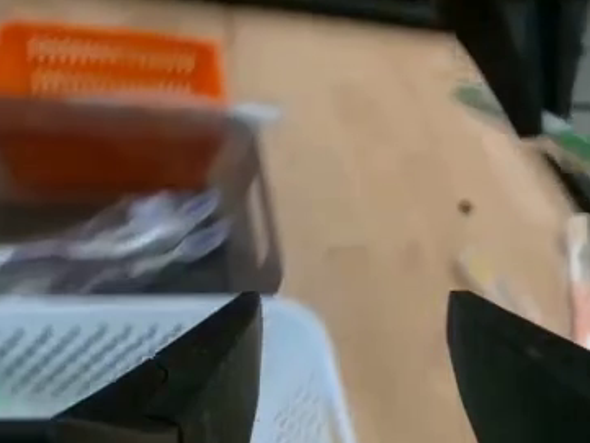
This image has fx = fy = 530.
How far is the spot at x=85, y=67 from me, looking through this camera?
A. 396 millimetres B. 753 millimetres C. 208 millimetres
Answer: A
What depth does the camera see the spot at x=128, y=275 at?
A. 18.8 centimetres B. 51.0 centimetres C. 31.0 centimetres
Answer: C
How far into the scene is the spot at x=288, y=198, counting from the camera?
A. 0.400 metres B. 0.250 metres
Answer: A
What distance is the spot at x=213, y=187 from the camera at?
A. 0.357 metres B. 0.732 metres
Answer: A
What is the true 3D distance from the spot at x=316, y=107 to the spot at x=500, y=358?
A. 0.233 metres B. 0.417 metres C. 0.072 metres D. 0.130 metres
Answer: B
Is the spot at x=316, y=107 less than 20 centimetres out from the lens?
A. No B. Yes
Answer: A
